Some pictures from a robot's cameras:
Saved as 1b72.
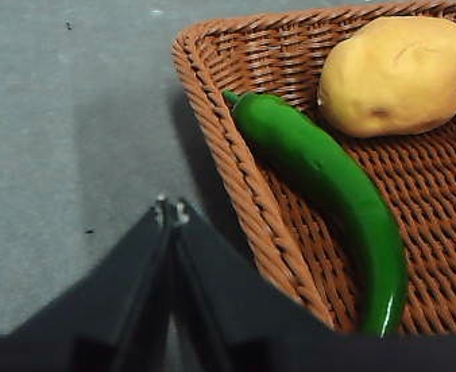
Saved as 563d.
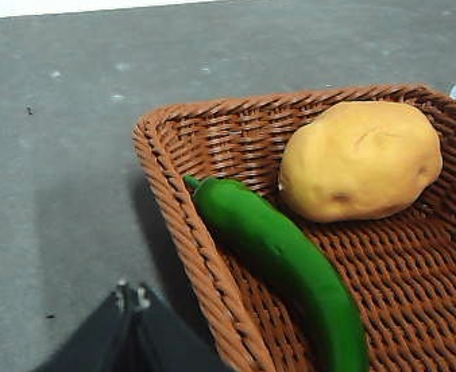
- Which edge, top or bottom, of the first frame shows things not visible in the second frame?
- bottom
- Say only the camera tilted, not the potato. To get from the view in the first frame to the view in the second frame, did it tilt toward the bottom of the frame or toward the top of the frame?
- toward the top of the frame
